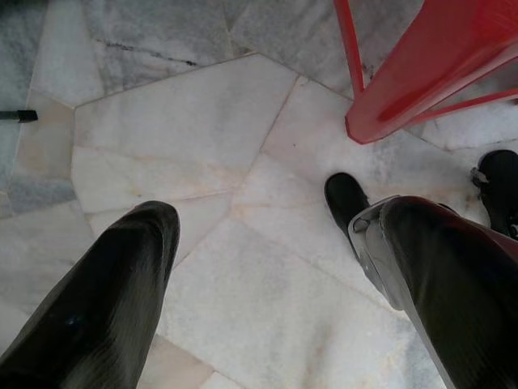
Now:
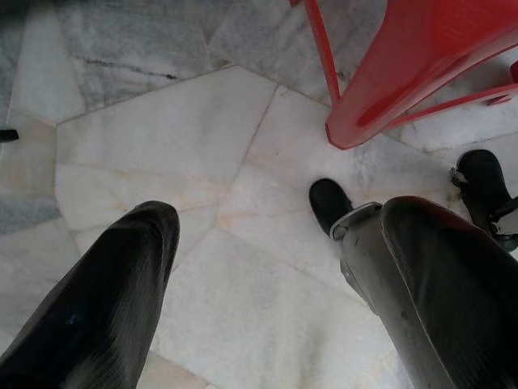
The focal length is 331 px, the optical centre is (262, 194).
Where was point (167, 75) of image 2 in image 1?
[186, 61]
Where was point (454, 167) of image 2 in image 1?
[475, 167]
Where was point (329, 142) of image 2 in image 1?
[348, 136]
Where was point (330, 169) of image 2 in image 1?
[348, 163]
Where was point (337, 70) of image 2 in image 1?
[361, 63]
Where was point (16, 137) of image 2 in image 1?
[35, 118]
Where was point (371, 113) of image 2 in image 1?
[396, 107]
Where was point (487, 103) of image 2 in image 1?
[514, 102]
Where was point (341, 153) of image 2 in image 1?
[360, 148]
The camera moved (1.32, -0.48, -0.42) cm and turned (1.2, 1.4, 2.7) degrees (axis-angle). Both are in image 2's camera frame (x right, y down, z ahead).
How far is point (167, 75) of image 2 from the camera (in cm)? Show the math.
Match in image 1: (186, 61)
Lens distortion: small
Corrected for the turn = (186, 61) rotated by (-1.2, -1.4, -2.7) degrees = (172, 72)
Shift in x = 172 - 167 = 5 px, too small to triangulate
Depth ~ 65.8 cm
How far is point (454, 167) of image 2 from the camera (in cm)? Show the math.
Match in image 1: (475, 167)
Lens distortion: small
Corrected for the turn = (475, 167) rotated by (-1.2, -1.4, -2.7) degrees = (462, 165)
Shift in x = 462 - 454 = 8 px, too small to triangulate
Depth ~ 62.5 cm
